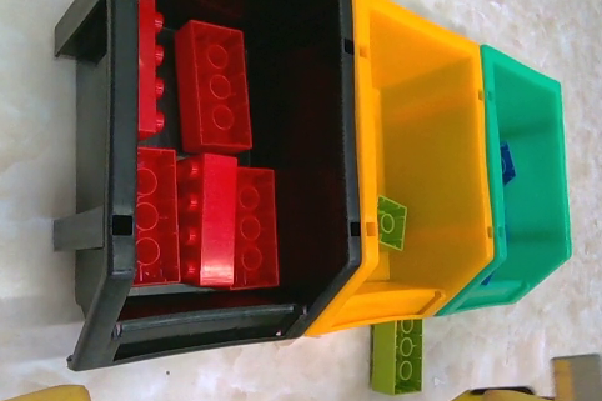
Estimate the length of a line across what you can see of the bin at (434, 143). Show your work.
Actual size ≈ 18.0 cm
Opposite edges: (397, 318), (436, 25)
Size in pixels = √((436 − 397)² + (318 − 25)²) = 296 px
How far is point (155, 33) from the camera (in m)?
0.23
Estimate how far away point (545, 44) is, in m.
0.56
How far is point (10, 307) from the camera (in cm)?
21.1
